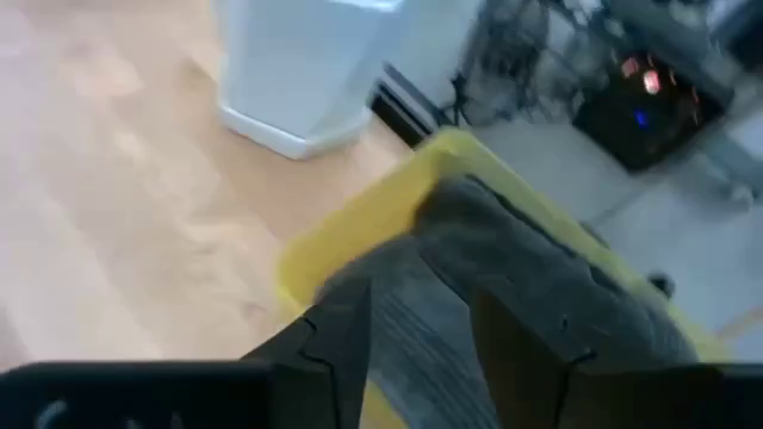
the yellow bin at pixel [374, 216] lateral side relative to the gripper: Left.
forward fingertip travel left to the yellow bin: 15cm.
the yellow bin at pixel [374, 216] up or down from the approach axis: Down.
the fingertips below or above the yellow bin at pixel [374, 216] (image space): Below.
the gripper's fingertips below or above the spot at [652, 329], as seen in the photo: Above.
